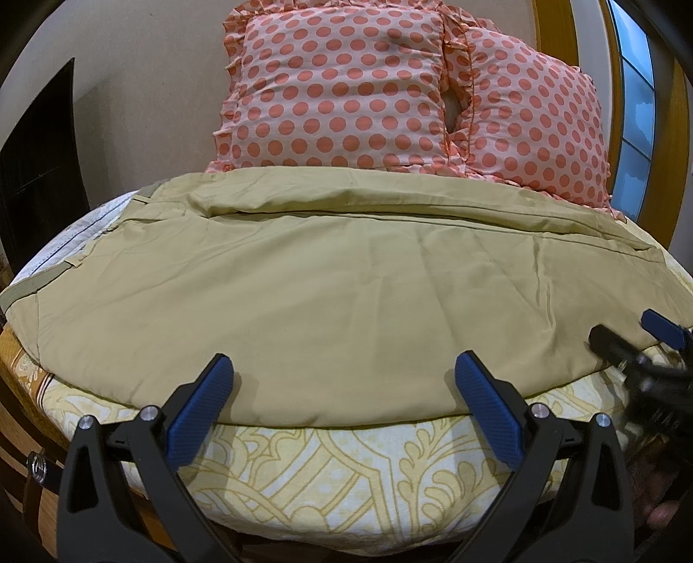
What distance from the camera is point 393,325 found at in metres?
0.139

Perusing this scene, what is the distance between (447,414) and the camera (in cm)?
10.0

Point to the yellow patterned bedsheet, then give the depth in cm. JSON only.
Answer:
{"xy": [346, 476], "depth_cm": 8.2}

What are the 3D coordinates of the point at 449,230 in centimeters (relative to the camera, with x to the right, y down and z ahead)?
(9.6, -5.0, 22.9)

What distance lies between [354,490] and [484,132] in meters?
0.557

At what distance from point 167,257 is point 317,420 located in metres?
0.194

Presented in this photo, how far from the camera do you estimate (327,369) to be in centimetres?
11.8

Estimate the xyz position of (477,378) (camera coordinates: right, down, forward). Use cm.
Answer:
(5.1, 3.6, 9.0)

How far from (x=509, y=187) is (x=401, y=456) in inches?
15.37

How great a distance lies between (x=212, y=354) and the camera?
12.2 centimetres

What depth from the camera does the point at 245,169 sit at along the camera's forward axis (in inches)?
15.67

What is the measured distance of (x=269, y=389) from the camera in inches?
4.30

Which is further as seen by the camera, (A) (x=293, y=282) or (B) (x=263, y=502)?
(A) (x=293, y=282)

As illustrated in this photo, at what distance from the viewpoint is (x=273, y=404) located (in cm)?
10.4

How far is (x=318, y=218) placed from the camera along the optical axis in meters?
0.241

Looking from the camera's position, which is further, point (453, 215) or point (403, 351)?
point (453, 215)

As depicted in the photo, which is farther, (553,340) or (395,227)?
(395,227)

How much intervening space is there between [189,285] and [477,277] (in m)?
0.205
